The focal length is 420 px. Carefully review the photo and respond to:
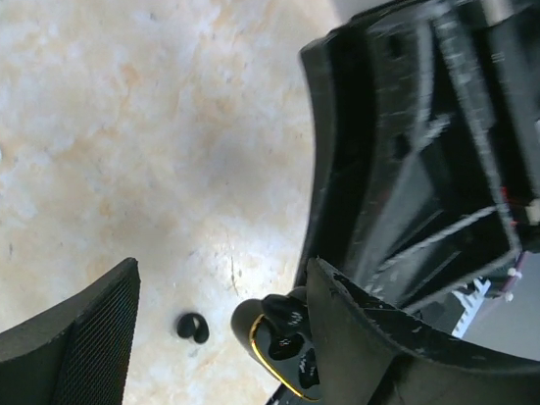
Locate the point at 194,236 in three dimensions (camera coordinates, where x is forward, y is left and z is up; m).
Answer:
(0.344, 0.063, -0.028)

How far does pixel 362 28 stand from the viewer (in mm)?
169

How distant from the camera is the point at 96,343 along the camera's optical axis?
91 mm

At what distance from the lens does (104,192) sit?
31.4 centimetres

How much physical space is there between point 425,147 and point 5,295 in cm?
27.6

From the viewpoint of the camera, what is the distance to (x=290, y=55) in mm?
418

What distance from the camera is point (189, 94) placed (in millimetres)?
360

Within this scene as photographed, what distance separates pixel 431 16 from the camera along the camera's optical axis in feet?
0.444

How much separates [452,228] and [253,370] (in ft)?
0.792

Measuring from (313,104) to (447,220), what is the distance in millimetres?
74

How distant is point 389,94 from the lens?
15.2 centimetres

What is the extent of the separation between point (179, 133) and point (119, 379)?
263 millimetres

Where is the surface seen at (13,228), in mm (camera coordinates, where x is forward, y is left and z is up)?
(280, 181, -19)

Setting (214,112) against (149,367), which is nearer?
(149,367)

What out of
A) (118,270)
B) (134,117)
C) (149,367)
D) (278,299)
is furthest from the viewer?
(134,117)

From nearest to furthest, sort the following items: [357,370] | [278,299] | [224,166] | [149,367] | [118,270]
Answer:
[357,370]
[118,270]
[278,299]
[149,367]
[224,166]

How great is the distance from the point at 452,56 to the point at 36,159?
27.5 centimetres

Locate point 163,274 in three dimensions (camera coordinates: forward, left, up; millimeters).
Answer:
(327, 85, -57)

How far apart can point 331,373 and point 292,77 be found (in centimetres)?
34.1

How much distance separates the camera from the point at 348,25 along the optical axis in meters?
0.173

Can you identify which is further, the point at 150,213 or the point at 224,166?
the point at 224,166

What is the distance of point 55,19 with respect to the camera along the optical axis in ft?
1.034
